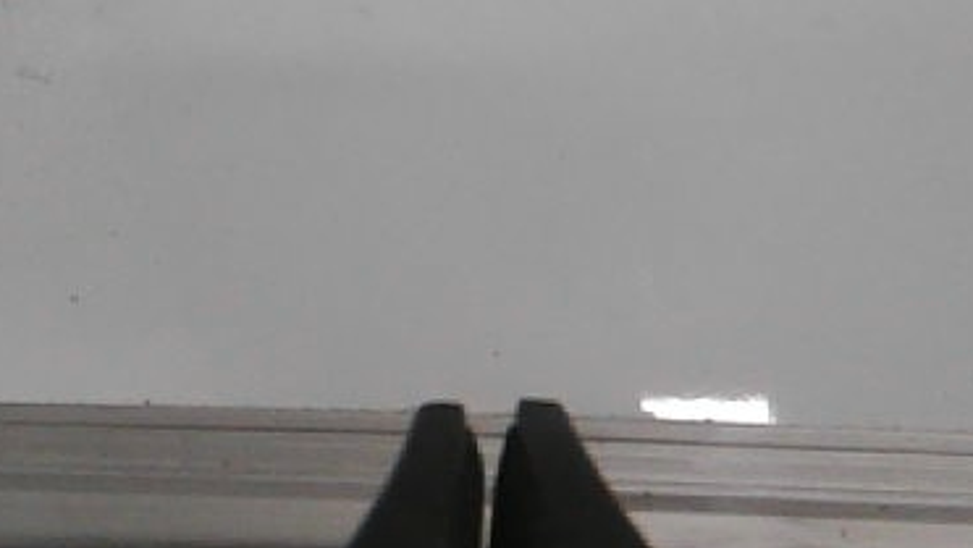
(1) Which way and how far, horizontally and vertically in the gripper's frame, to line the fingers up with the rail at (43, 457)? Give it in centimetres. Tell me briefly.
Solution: It's 6.0 cm to the left and 3.4 cm down.
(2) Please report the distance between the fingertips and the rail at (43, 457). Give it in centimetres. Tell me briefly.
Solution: About 8.8 cm straight-line.
